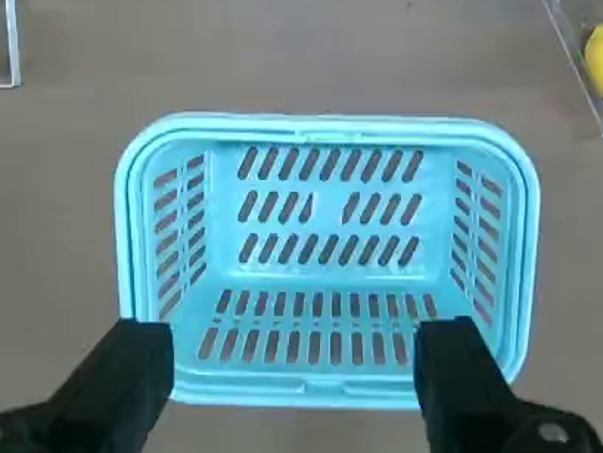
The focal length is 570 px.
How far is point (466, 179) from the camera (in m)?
0.553
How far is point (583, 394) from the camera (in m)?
0.650
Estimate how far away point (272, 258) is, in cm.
62.5
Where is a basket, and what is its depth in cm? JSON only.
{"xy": [292, 244], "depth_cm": 62.2}
